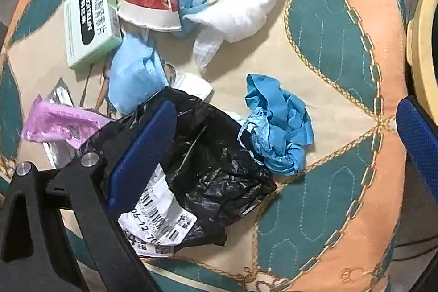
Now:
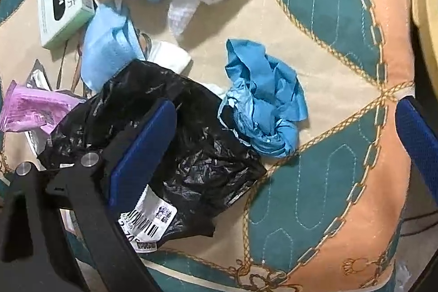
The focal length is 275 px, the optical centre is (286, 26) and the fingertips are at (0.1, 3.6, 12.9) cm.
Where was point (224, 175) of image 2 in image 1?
[240, 189]
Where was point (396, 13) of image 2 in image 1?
[393, 54]
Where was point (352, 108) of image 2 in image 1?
[352, 135]
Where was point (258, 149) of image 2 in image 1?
[270, 167]
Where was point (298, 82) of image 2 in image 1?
[306, 112]
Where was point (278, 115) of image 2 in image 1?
[289, 139]
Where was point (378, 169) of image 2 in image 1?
[374, 188]
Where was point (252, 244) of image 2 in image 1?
[260, 253]
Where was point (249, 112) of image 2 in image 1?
[266, 135]
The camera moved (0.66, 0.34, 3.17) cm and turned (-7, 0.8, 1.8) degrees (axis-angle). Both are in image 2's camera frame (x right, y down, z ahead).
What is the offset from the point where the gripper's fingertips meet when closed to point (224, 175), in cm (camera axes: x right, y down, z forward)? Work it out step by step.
Same point in image 1: (240, 189)
Lens distortion: too large to triangulate
Depth ≈ 14.5 cm
Right of the camera ≈ -3.7 cm
Down from the camera ≈ 8.9 cm
From the fingertips = (right, down, depth) - fingertips = (-3.7, 8.9, 14.5) - (0.1, 3.6, 12.9) = (-3.8, 5.3, 1.6) cm
If I closed now, would that point be between the fingertips? no
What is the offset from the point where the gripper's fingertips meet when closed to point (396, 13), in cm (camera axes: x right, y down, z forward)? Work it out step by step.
Same point in image 1: (393, 54)
Lens distortion: small
Corrected for the turn = (393, 54) rotated by (7, -0.8, -1.8) degrees = (388, 17)
Parallax in x = 388 - 396 = -8 px, too small to triangulate
Depth ≈ 19.9 cm
Right of the camera ≈ 8.5 cm
Down from the camera ≈ -1.0 cm
From the fingertips = (right, down, depth) - fingertips = (8.5, -1.0, 19.9) - (0.1, 3.6, 12.9) = (8.4, -4.6, 7.0) cm
If I closed now, would that point be between the fingertips? no
